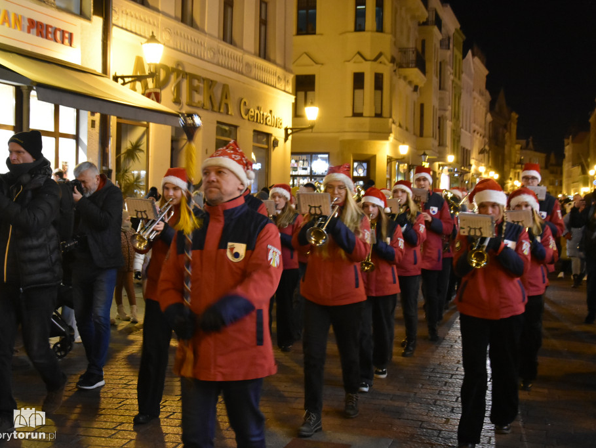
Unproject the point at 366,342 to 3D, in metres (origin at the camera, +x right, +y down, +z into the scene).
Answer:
(0.67, 1.17, 6.89)

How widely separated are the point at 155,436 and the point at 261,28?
1986cm

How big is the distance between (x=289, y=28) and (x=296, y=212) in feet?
54.4

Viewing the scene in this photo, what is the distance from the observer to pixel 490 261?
562 cm

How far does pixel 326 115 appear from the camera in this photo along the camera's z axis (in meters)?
32.9

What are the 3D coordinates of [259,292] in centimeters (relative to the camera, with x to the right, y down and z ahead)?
(-20, 37, 372)

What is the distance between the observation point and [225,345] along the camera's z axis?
368cm

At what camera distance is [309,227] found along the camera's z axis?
595 centimetres

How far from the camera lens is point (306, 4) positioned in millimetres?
33353

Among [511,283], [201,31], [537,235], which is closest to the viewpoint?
[511,283]

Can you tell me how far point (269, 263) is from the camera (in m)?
3.80

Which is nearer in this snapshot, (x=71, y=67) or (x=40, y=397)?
(x=40, y=397)

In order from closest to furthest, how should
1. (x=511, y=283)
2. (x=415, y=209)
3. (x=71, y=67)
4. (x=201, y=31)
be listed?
1. (x=511, y=283)
2. (x=415, y=209)
3. (x=71, y=67)
4. (x=201, y=31)

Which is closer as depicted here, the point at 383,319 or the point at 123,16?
the point at 383,319

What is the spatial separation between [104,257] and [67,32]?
9.33m

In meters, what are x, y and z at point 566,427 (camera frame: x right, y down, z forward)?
(2.33, 1.76, 6.07)

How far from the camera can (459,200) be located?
15507 millimetres

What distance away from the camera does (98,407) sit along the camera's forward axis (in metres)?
6.27

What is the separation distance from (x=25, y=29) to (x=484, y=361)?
11432 millimetres

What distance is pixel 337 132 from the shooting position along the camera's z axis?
108 feet

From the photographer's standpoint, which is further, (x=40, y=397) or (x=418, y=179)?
(x=418, y=179)

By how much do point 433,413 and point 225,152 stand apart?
3535mm

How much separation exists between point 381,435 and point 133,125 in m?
13.0
